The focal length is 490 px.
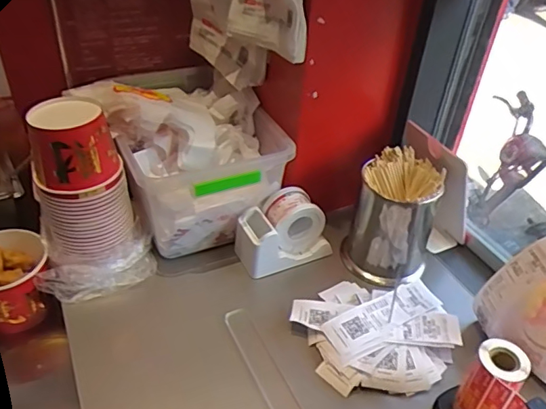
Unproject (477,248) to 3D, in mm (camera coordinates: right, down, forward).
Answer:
(370, 79, 892)

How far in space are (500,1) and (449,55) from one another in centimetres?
14.2

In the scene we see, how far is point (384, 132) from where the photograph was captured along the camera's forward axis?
89.1 cm

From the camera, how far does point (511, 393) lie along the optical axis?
0.526m

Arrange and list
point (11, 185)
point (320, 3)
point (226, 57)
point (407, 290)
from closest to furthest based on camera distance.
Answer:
point (320, 3), point (407, 290), point (11, 185), point (226, 57)

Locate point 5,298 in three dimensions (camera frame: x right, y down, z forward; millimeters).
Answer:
(-389, 136, 715)

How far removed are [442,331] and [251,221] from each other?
1.105 ft

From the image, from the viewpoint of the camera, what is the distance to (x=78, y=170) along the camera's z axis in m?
0.689

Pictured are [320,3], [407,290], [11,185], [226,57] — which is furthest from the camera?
[226,57]

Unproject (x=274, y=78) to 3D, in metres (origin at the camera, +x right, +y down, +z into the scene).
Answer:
(0.002, -0.215, 0.838)

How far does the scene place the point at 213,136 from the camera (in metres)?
0.827

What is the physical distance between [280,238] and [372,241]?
0.159 meters

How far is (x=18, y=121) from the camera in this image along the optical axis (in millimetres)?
903

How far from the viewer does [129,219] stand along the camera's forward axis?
2.569ft

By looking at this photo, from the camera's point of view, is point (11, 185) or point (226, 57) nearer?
point (11, 185)

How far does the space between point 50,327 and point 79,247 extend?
159 mm

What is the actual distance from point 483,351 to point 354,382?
16.9 centimetres

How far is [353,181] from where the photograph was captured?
94.6 centimetres

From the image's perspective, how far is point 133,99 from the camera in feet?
2.448

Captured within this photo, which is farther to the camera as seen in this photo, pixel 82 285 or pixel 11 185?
pixel 11 185

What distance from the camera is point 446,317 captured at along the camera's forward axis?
699mm

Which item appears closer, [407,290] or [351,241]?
[407,290]

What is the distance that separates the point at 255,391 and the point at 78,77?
718 millimetres
